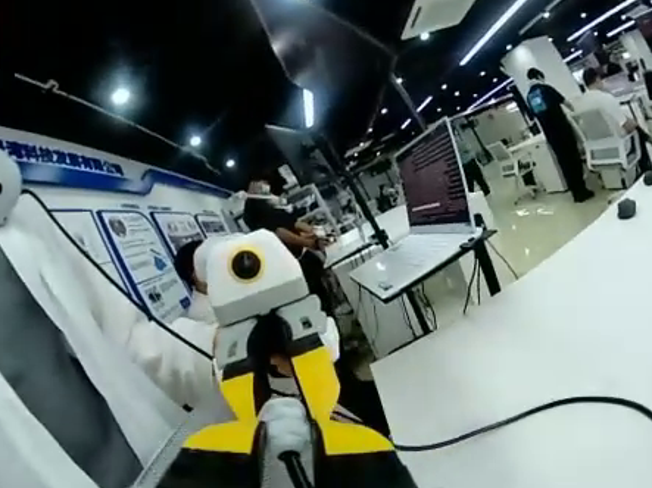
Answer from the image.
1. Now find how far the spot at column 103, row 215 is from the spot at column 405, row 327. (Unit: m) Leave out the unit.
2.33
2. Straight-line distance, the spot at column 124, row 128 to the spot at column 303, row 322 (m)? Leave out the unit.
3.46
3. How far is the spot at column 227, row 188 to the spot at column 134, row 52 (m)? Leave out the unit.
3.34
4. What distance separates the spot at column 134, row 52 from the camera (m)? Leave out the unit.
1.90
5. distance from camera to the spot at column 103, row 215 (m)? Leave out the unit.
1.98
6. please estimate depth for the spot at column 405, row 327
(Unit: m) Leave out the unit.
1.67
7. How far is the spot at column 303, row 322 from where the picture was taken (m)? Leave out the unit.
0.21
